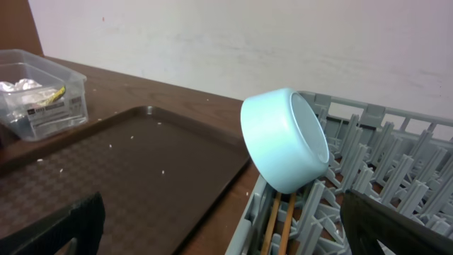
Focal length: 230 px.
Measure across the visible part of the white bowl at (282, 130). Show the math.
True size ≈ 10.2 cm
Opposite edges: (263, 93), (305, 184)
Size in the image = √((305 − 263)² + (184 − 93)²) = 100 px
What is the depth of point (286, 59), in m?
0.559
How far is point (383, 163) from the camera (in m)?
0.360
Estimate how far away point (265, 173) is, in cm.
21.8
